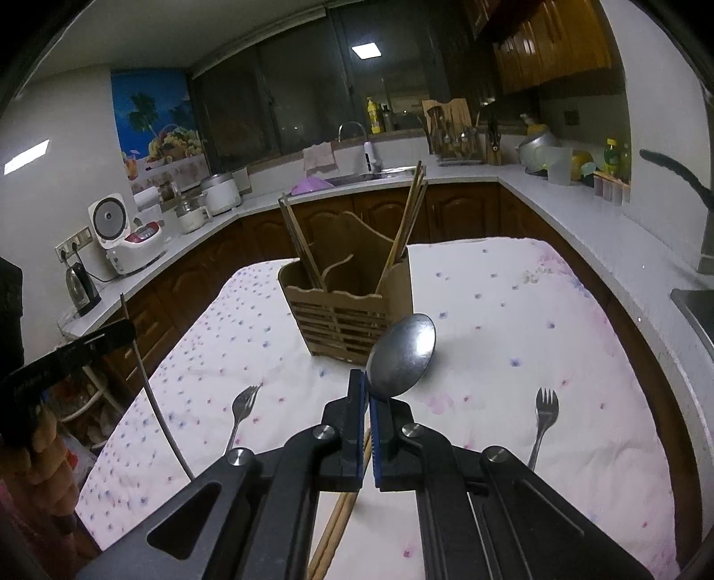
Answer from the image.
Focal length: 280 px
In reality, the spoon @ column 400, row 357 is 3.8 cm wide.
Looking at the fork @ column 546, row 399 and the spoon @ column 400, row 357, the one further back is the fork.
